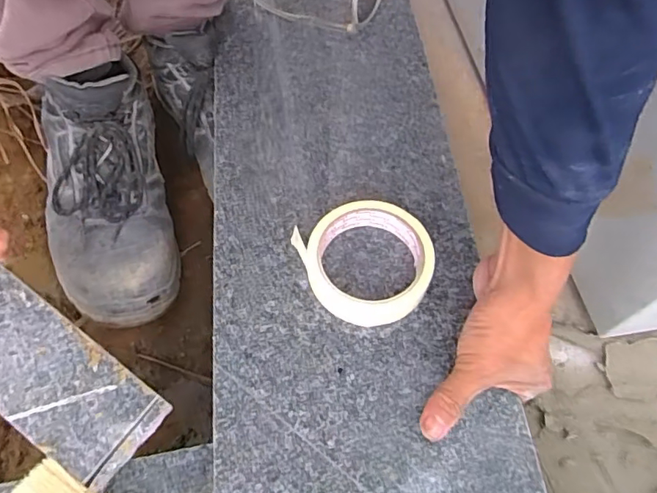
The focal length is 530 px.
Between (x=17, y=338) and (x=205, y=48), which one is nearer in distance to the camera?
(x=17, y=338)

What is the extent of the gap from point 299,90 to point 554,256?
303mm

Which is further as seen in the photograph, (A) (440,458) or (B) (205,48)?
(B) (205,48)

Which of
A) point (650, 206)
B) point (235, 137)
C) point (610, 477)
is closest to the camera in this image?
point (650, 206)

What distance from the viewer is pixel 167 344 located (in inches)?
20.45

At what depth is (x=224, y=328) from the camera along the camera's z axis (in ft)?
1.30

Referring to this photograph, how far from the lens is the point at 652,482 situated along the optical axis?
1.299ft

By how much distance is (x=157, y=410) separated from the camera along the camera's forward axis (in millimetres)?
370

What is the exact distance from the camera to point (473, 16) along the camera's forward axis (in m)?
0.57

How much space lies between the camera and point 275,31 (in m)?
0.55

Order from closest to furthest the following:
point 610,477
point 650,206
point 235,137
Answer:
point 650,206
point 610,477
point 235,137

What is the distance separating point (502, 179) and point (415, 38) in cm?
30.3

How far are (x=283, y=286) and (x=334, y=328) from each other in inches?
2.02

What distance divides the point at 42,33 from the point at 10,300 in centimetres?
20.3

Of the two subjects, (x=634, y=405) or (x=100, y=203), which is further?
(x=100, y=203)

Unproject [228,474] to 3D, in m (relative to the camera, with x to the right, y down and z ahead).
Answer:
(-0.065, 0.148, 0.350)

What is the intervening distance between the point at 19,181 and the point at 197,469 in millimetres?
389

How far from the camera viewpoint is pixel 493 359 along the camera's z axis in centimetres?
34.7

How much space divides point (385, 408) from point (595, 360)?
197 millimetres

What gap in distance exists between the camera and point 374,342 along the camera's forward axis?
0.39 meters

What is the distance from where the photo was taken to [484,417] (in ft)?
1.21

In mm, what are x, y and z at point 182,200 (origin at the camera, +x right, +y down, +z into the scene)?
(-165, -52, 596)

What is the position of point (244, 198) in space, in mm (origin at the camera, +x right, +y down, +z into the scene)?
(-72, -41, 450)
